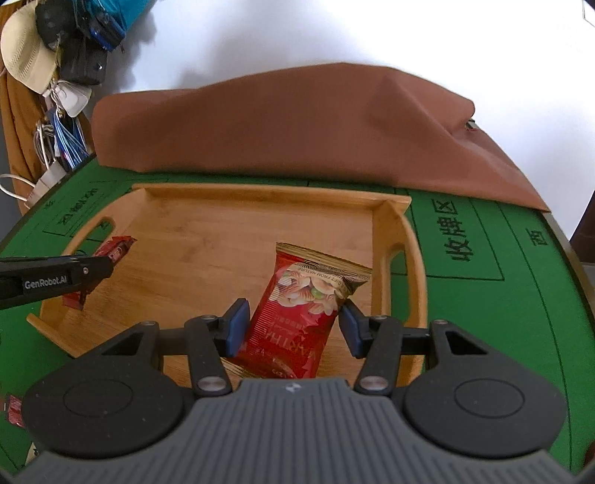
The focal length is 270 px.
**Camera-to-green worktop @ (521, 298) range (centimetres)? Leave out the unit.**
20.5

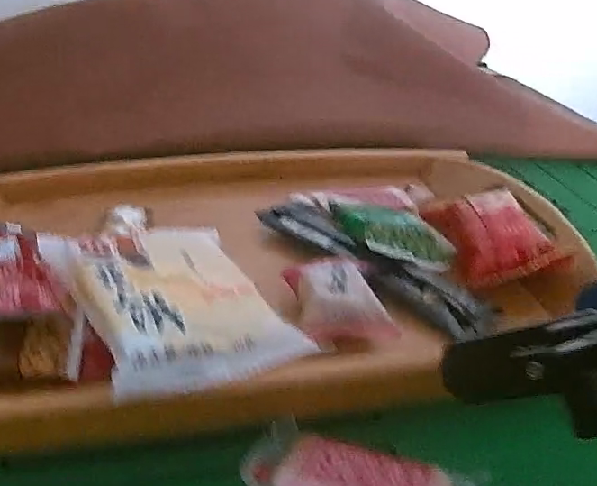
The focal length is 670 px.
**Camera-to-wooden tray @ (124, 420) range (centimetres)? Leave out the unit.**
24.3

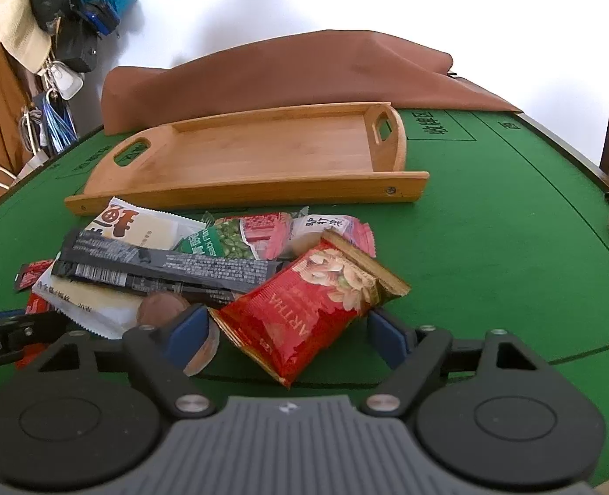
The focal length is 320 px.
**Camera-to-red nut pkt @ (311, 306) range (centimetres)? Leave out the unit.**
13.1

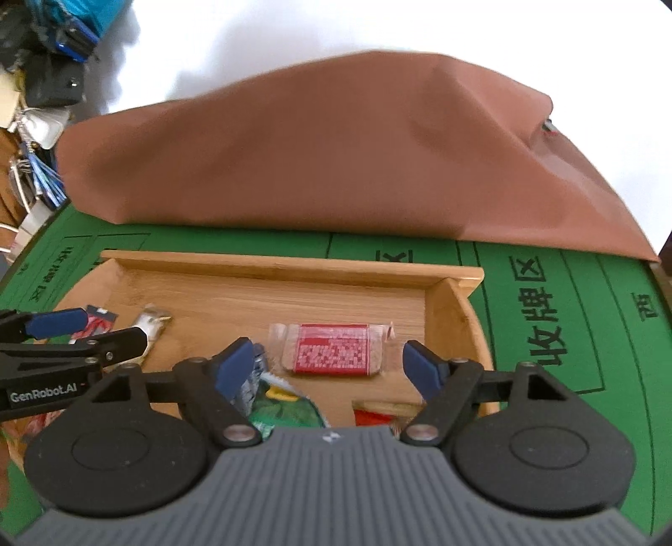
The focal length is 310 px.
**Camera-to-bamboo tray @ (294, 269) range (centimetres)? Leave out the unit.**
23.7

